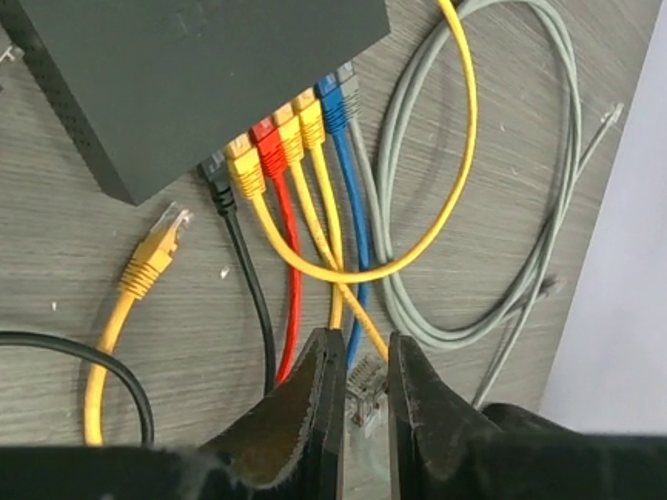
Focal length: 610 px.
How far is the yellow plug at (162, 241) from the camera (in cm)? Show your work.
Actual size ≈ 4.2 cm
Edge pixels: (128, 293), (185, 207)
Size in pixels = √((185 - 128)² + (293 - 207)²) = 103 px
Distance from the camera = focal length · actual size / size in pixels = 610 · 4.2 / 103 = 24.9 cm
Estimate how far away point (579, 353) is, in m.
0.746
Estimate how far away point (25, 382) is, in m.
0.233
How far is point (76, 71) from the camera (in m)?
0.192
